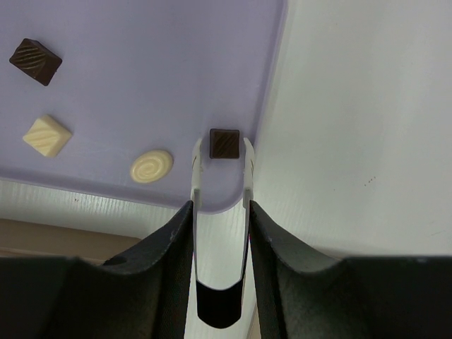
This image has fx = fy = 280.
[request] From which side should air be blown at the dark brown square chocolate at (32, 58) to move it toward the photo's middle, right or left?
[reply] left
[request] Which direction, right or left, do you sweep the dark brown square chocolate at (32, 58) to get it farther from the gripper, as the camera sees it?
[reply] left
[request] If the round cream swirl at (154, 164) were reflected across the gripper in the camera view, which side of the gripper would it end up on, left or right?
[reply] right
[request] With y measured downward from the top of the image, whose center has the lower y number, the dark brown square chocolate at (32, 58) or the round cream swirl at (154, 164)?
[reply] the dark brown square chocolate
